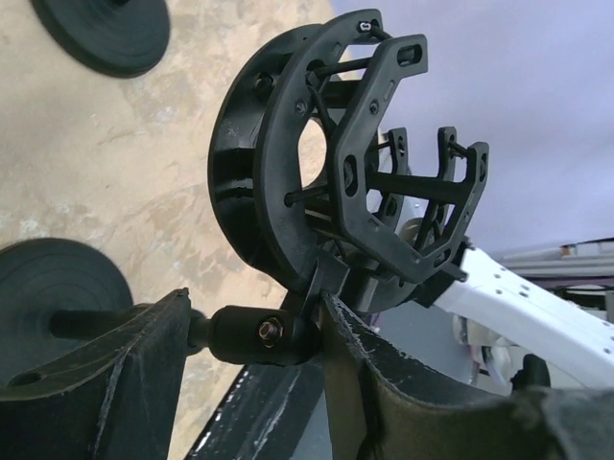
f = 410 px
* **the spot at <532, 110> range from camera:** 60.2 cm
* **the spot at <589, 195> observed depth:** 65.2 cm
* **measured depth of the spot at <120, 88>:** 31.4 cm
* **camera-to-spot at <144, 193> distance:** 32.2 cm
